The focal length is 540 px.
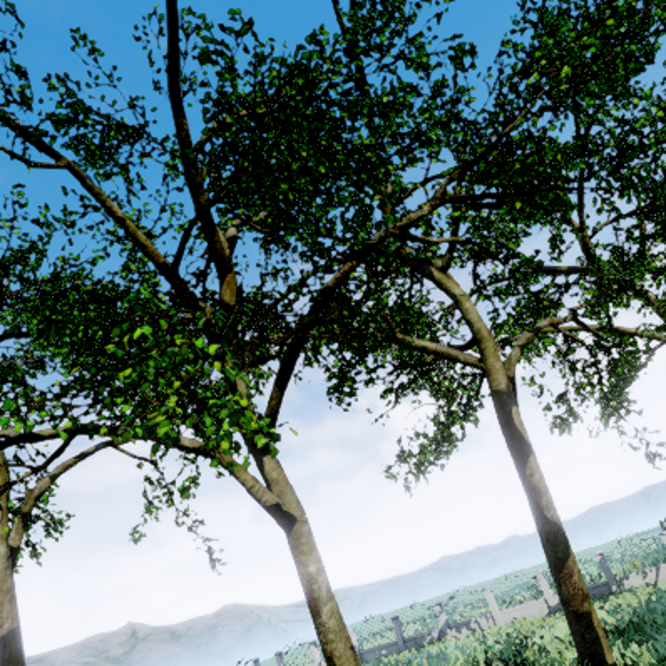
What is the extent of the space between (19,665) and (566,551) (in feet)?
64.0

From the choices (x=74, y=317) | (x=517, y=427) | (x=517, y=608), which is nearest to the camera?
(x=74, y=317)

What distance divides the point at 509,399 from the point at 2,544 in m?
20.0

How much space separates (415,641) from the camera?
31589mm

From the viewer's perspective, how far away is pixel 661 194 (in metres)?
35.1

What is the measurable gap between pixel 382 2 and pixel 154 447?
42.5ft

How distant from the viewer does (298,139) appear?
1128 centimetres

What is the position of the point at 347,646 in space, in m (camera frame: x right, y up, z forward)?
(0.27, -6.48, 10.72)

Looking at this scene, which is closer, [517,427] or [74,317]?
[74,317]

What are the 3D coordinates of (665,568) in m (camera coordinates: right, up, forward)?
(16.03, -11.47, 25.84)

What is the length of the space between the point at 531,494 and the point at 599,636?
13.6 feet

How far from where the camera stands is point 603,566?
1069 inches

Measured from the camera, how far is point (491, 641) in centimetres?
2387

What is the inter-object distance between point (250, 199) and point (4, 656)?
19004mm

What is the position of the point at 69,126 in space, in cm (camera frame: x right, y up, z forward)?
(-421, 326, 859)

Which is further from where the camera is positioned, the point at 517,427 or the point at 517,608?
the point at 517,608

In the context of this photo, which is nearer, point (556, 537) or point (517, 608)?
point (556, 537)

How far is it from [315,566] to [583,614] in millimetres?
8806

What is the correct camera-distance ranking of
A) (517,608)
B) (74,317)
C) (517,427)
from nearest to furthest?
(74,317) < (517,427) < (517,608)

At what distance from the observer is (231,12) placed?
31.7 ft

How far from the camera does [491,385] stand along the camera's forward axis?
18.3m

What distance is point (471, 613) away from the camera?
39.1m

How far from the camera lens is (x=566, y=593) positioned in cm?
1540
